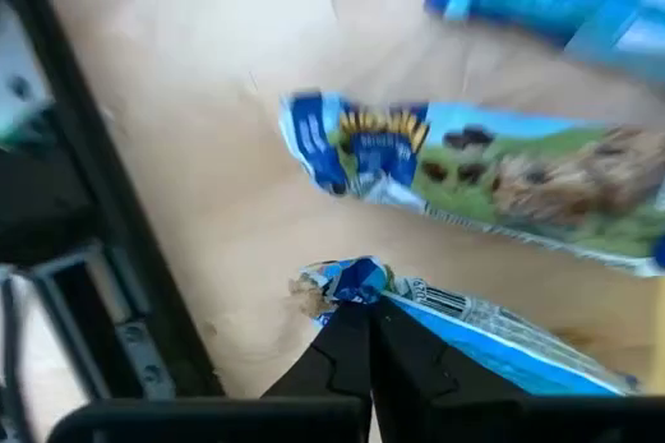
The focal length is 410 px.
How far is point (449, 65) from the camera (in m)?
0.135
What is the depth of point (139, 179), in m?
0.200
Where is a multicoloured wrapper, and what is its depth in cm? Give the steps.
Position in the image: (597, 190)
Edge pixels: (495, 231), (509, 113)
Size in the image = sqrt((509 - 495)^2 + (231 - 113)^2) = 119 px
Physical size: about 3.6 cm
Depth = focal length * physical size / size in the image = 410 * 3.6 / 119 = 12.4 cm
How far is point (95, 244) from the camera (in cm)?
19.2
